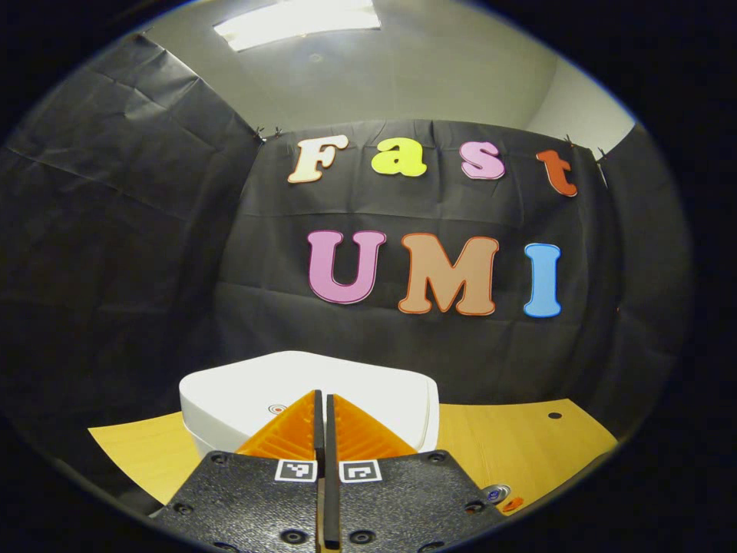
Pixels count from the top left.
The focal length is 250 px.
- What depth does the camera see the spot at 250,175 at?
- 981mm
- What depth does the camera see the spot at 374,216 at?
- 861mm
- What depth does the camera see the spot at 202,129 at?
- 596mm
